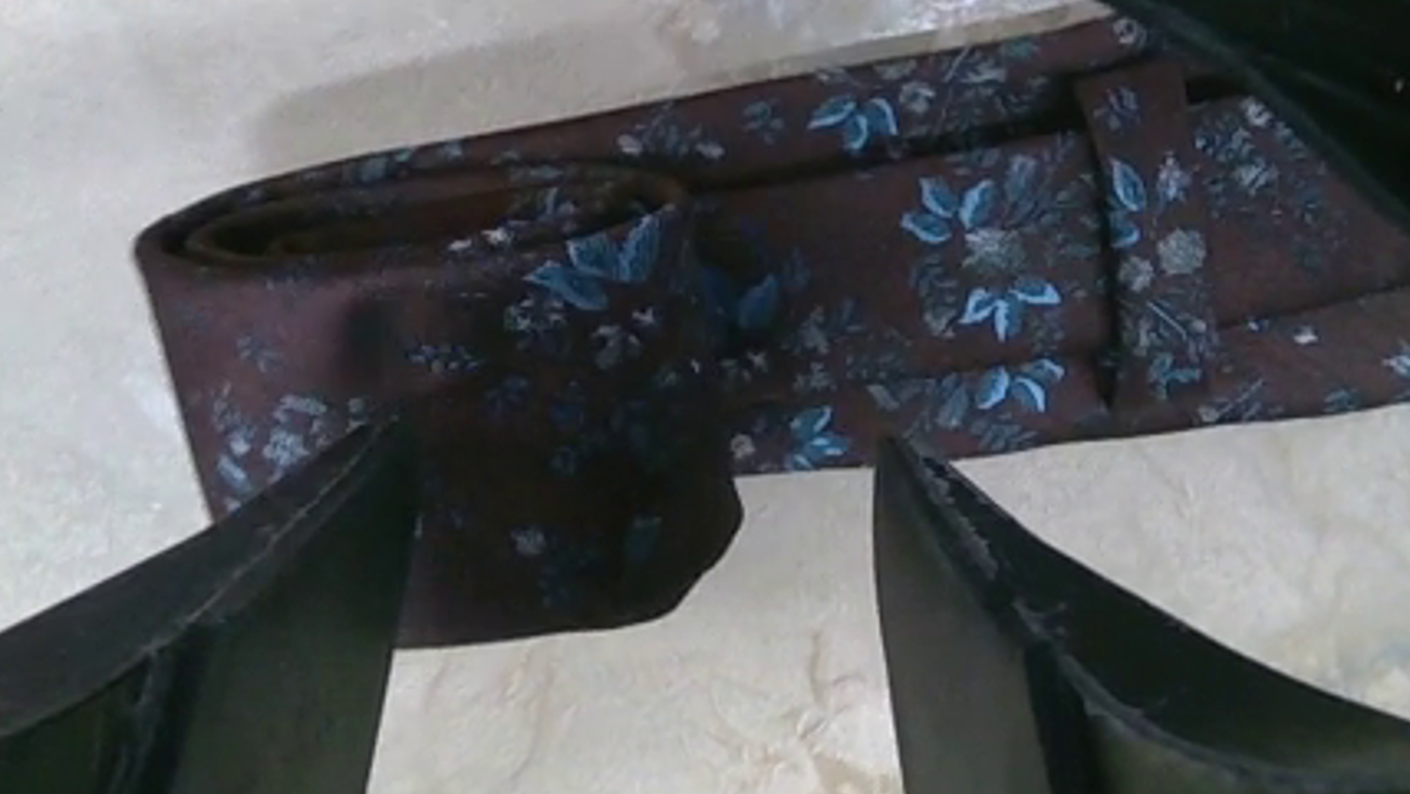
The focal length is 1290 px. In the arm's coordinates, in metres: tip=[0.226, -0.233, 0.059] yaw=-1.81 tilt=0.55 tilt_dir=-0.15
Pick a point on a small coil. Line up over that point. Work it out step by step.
Small coil: at (499, 314)
Spot straight below the gripper: (640, 456)
Error right in the image ≈ -0.016 m
Error up in the image ≈ 0.018 m
Image right, in the arm's axes = (cos(yaw), sin(yaw)) = (cos(-1.81), sin(-1.81)) = (-0.237, -0.972)
Image up, in the arm's axes = (-sin(yaw), cos(yaw)) = (0.972, -0.237)
Move = error right · image right + error up · image up = -0.016 · (-0.237, -0.972) + 0.018 · (0.972, -0.237) = (0.021, 0.011) m
New position = tip + move = (0.226, -0.233) + (0.021, 0.011) = (0.247, -0.222) m
Distance to move = √(0.021² + 0.011²) = 0.024 m
Lined up before the move (within 0.02 m)? 0.024 ≥ 0.02, so no
